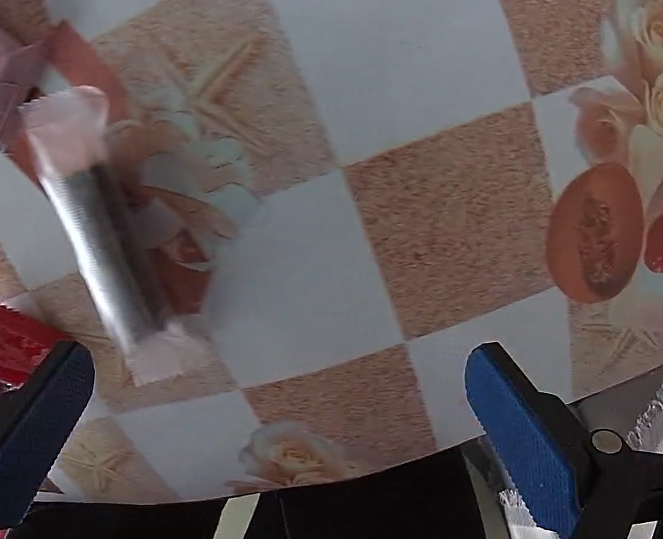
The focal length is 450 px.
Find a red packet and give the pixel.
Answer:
[9, 358]

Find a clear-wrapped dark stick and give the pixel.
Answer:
(108, 239)

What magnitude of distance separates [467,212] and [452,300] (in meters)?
0.036

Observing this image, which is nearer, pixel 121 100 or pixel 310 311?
pixel 121 100

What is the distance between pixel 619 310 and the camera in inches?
6.82

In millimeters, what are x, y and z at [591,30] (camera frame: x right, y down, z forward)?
(92, -76, 118)

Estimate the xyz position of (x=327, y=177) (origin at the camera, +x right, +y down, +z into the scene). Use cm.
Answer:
(-0.1, -3.0, 14.5)

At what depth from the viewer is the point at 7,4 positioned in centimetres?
10.9

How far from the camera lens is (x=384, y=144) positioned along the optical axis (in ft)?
0.458

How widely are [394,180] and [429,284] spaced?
0.043 m

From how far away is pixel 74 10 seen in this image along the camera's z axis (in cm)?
11.4

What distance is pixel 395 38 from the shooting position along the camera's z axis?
0.404ft

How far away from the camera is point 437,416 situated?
0.656 ft

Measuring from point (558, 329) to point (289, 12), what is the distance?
16.2cm

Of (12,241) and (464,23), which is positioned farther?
(12,241)

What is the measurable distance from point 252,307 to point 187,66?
9.1 cm

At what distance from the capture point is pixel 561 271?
16.2 centimetres

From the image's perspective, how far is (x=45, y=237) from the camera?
0.507 feet

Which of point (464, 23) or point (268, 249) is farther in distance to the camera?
point (268, 249)
